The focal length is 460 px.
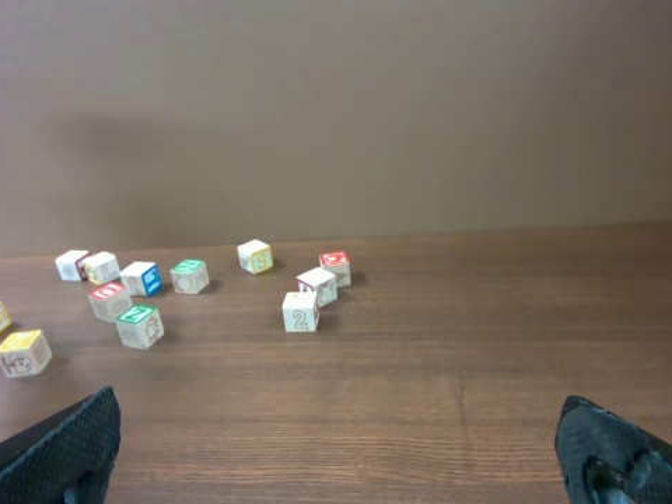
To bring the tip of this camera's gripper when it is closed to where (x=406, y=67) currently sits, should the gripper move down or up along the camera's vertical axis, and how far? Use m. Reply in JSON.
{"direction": "up", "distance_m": 0.251}

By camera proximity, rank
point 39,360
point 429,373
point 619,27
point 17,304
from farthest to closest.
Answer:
point 17,304 > point 619,27 > point 39,360 > point 429,373

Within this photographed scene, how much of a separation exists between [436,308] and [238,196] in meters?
0.308

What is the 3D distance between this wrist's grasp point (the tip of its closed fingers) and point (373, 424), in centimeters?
25.6

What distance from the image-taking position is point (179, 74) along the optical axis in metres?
0.549

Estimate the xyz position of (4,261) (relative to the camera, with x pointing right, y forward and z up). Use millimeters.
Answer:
(-485, 663, -14)

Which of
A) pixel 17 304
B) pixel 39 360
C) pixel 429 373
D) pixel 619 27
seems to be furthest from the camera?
pixel 17 304

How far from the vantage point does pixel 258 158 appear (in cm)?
59.0

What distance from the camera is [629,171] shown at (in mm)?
571

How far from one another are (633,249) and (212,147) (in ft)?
1.758

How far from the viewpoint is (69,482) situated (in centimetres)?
7.9

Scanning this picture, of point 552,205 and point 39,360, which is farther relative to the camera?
point 552,205

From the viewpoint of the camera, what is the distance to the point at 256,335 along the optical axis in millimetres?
444

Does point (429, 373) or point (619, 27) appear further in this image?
point (619, 27)

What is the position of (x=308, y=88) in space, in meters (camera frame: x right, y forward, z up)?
(-0.033, 0.549, 0.197)

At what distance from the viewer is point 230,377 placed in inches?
15.41

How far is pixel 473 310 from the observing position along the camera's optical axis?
1.490ft

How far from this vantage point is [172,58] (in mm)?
541

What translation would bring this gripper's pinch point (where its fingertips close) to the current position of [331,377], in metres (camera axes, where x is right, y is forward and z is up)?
(-0.004, 0.288, -0.071)

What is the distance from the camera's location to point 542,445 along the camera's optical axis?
30.3 cm

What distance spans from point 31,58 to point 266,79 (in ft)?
0.948

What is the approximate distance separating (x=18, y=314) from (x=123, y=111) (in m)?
0.272

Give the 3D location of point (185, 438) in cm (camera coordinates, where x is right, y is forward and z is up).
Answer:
(-11.1, 33.4, -13.8)

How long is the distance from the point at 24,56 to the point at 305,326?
18.91 inches

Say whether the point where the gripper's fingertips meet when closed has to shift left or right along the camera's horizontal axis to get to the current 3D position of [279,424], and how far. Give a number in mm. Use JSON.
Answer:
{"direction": "left", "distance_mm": 43}

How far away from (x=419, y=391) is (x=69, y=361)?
32.8 cm

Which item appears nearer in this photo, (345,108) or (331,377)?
(331,377)
